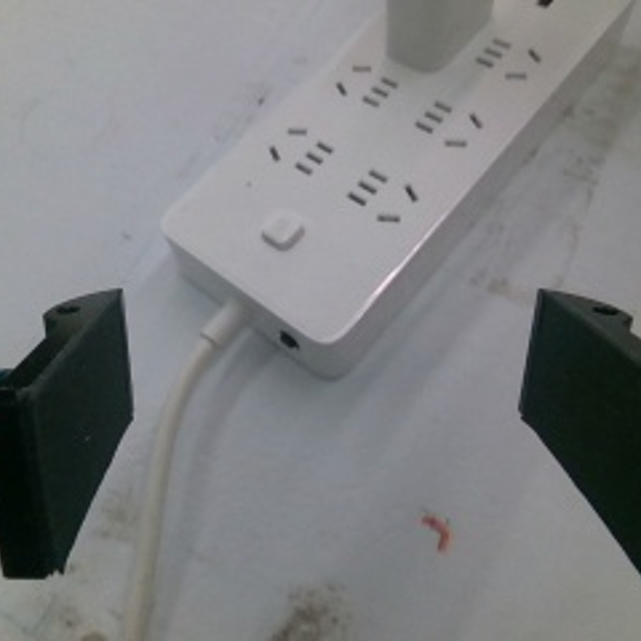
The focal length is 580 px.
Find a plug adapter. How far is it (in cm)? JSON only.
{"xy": [311, 231], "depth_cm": 20.4}
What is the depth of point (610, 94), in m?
0.253
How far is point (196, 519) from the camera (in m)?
0.187
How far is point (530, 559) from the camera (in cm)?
16.7
